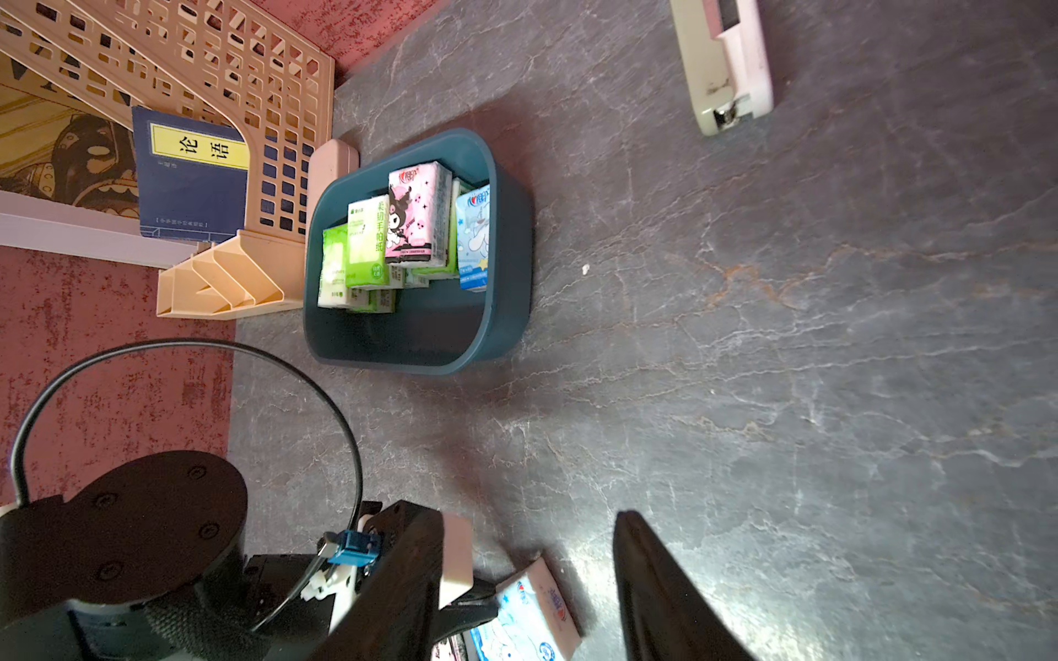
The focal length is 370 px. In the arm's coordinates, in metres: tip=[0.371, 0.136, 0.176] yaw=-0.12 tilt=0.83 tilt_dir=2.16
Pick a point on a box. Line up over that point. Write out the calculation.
Box: pixel (508, 257)
Spot straight below the gripper: (680, 444)
Gap right in the image ≈ -0.094 m
Gap up in the image ≈ 0.113 m
Image right, in the arm's axes = (cos(yaw), sin(yaw)) = (cos(-0.12), sin(-0.12)) = (0.993, -0.120)
Image up, in the arm's axes = (-sin(yaw), cos(yaw)) = (0.120, 0.993)
Move = gap right × image right + gap up × image up = -0.094 × (0.993, -0.120) + 0.113 × (0.120, 0.993) = (-0.080, 0.123) m
Target = tip + move = (0.371, 0.136) + (-0.080, 0.123) = (0.291, 0.259) m
Length of the move = √((-0.080)² + 0.123²) = 0.147 m
Lined up before the move (within 0.02 m)? 0.147 ≥ 0.02, so no
